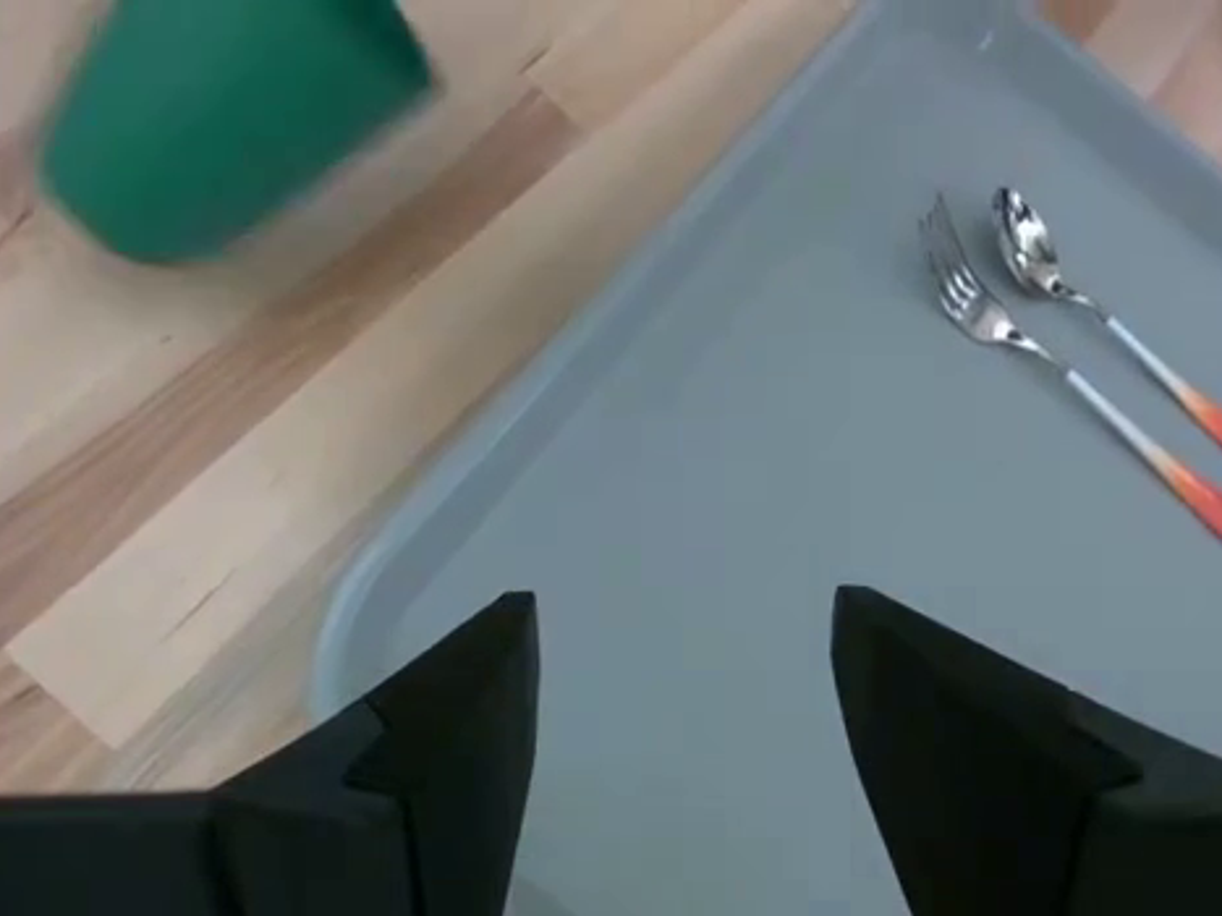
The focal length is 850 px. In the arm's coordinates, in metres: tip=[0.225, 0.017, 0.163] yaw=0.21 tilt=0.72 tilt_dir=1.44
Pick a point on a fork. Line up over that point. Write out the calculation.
Fork: at (974, 310)
Spot straight below the gripper: (485, 707)
Offset right in the image ≈ 0.200 m
Offset up in the image ≈ 0.168 m
Image right, in the arm's axes = (cos(yaw), sin(yaw)) = (cos(0.21), sin(0.21)) = (0.978, 0.208)
Image up, in the arm's axes = (-sin(yaw), cos(yaw)) = (-0.208, 0.978)
Move = offset right × image right + offset up × image up = 0.200 × (0.978, 0.208) + 0.168 × (-0.208, 0.978) = (0.161, 0.206) m
Target = tip + move = (0.225, 0.017) + (0.161, 0.206) = (0.386, 0.223) m
Distance to move = √(0.161² + 0.206²) = 0.261 m
Lined up before the move (within 0.02 m)? 0.261 ≥ 0.02, so no
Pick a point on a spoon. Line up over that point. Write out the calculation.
Spoon: at (1021, 231)
Spot straight below the gripper: (485, 707)
Offset right in the image ≈ 0.222 m
Offset up in the image ≈ 0.203 m
Image right, in the arm's axes = (cos(yaw), sin(yaw)) = (cos(0.21), sin(0.21)) = (0.978, 0.208)
Image up, in the arm's axes = (-sin(yaw), cos(yaw)) = (-0.208, 0.978)
Move = offset right × image right + offset up × image up = 0.222 × (0.978, 0.208) + 0.203 × (-0.208, 0.978) = (0.175, 0.245) m
Target = tip + move = (0.225, 0.017) + (0.175, 0.245) = (0.400, 0.262) m
Distance to move = √(0.175² + 0.245²) = 0.301 m
Lined up before the move (within 0.02 m)? 0.301 ≥ 0.02, so no
